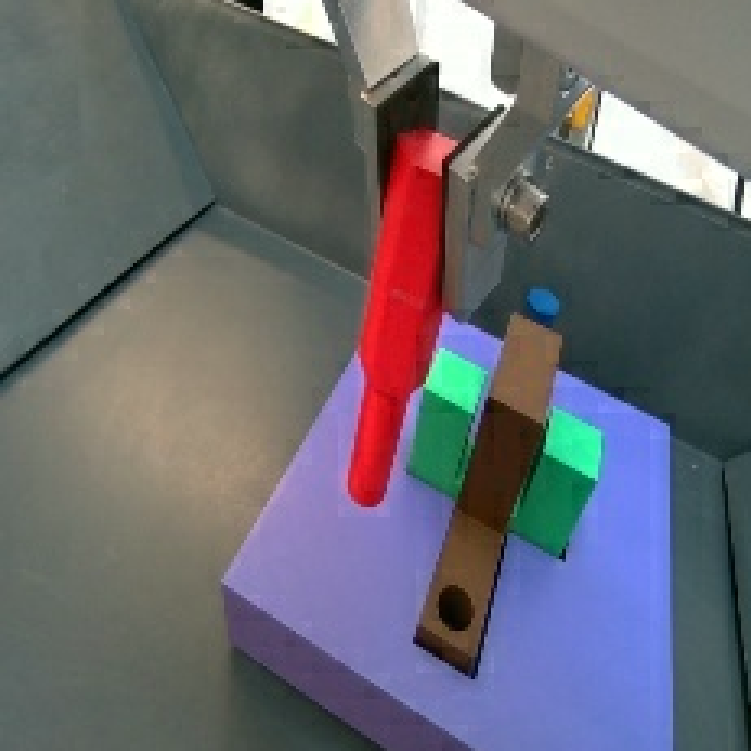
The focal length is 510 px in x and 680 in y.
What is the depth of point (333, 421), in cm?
33.0
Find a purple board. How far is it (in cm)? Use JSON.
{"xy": [326, 593], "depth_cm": 26.3}
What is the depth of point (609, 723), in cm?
24.8
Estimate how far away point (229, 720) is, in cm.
27.0
